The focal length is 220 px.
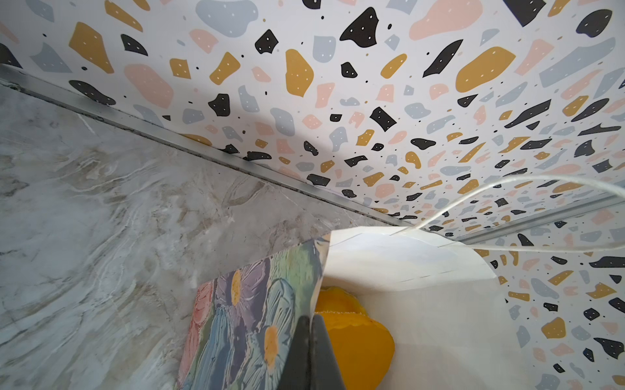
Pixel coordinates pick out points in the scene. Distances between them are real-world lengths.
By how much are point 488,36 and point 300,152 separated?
0.303 meters

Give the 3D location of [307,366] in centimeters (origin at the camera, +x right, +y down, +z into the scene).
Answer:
(0.0, 4.7, 6.7)

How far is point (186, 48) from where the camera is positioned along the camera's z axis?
0.266 metres

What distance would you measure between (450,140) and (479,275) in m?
0.295

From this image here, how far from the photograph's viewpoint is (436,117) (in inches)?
14.34

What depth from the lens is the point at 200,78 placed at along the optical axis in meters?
0.299

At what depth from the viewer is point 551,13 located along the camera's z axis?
0.245 m

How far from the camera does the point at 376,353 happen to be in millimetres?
232

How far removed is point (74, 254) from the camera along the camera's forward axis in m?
0.244

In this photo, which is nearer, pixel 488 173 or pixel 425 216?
pixel 488 173

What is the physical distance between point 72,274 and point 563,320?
41.48 inches

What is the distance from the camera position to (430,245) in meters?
0.175

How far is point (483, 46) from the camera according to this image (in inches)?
10.76

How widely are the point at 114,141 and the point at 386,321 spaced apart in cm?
42.7

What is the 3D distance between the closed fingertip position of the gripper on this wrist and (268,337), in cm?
3.1

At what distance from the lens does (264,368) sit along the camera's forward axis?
10.7 cm

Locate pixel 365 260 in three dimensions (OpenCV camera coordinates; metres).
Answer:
(0.054, 0.051, 0.208)

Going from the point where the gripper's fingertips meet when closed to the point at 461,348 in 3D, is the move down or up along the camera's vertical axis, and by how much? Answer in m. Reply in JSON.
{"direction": "down", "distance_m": 0.074}

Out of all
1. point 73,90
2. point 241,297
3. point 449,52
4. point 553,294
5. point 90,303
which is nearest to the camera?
point 241,297

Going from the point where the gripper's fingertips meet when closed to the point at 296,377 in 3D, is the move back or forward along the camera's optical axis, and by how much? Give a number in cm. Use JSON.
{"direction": "back", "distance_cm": 3.2}

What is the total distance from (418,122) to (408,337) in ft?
1.016

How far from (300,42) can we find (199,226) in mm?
272

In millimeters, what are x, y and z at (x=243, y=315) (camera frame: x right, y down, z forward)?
(-44, 70, 147)

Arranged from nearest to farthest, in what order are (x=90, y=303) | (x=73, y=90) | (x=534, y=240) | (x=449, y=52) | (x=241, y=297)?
(x=241, y=297) → (x=90, y=303) → (x=449, y=52) → (x=73, y=90) → (x=534, y=240)

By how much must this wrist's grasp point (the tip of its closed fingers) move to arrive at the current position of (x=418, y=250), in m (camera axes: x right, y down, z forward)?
(0.092, -0.015, 0.086)

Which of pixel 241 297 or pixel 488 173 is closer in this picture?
pixel 241 297
